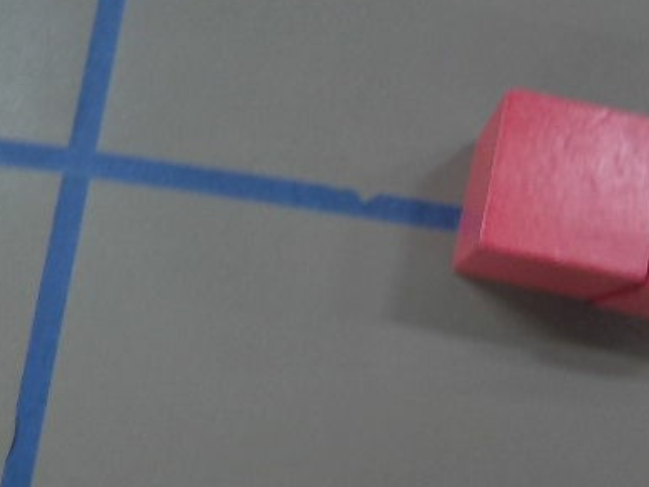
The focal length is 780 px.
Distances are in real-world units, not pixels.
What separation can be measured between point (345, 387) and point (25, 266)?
11.5 cm

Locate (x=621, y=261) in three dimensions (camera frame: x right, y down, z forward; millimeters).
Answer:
(83, 5, 216)

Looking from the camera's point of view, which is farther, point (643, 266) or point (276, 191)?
point (276, 191)

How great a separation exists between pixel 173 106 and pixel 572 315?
0.508 ft

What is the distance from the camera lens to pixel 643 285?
21.9 cm

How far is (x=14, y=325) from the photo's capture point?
261mm

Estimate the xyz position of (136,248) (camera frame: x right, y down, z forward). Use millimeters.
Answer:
(-64, 2, 265)

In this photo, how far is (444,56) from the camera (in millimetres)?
276

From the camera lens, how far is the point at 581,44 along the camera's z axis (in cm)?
27.7

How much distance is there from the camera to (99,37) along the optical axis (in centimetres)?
27.5

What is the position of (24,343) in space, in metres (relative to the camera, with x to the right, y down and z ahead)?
(-0.100, 0.034, 0.260)

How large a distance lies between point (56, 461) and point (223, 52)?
149 mm

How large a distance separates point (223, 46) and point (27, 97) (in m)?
0.070

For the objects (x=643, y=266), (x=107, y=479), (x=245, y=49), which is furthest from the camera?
(x=245, y=49)

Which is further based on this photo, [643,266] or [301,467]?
[301,467]

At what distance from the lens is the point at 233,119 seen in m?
0.271

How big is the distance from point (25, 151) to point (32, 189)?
0.014 metres

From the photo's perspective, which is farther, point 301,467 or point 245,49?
point 245,49

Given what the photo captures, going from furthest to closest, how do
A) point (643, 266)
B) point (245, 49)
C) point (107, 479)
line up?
point (245, 49)
point (107, 479)
point (643, 266)

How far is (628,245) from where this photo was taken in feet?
0.712

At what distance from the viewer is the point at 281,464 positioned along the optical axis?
0.255m

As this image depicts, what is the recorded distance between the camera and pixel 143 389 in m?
0.258
